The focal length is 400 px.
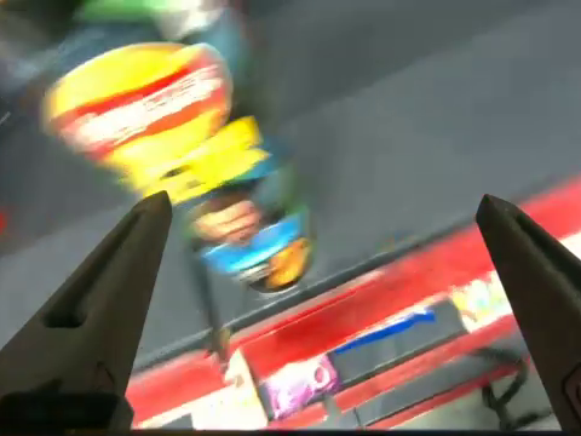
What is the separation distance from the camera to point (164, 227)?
118mm

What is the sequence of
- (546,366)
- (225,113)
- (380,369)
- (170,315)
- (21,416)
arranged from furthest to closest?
(380,369) → (170,315) → (225,113) → (546,366) → (21,416)

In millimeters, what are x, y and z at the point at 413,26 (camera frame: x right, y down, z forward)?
(105, -163, 339)

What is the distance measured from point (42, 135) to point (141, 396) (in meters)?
0.27

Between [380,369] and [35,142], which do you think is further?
[380,369]

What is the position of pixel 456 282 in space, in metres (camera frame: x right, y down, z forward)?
(0.104, 0.041, 0.245)

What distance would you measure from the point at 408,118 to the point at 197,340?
213 millimetres

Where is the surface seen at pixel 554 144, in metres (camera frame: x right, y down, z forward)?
(0.170, -0.047, 0.252)

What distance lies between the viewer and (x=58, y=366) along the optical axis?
0.07 m

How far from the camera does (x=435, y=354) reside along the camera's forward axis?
1.918 feet

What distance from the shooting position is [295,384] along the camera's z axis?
59.5 centimetres

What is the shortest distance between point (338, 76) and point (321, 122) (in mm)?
50

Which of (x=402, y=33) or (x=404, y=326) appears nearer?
(x=402, y=33)

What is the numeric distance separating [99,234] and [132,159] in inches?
8.28

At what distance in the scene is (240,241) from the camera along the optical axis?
0.18m

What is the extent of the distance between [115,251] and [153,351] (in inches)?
7.09

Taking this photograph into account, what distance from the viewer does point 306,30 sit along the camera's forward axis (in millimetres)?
369

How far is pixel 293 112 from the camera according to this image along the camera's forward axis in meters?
0.32

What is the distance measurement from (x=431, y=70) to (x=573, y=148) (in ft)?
0.38

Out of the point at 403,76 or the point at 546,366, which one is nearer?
the point at 546,366

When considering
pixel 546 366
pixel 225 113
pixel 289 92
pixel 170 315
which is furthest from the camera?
pixel 289 92

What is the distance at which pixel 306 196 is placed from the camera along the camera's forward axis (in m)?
0.28

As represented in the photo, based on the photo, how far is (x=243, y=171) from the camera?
0.15 metres
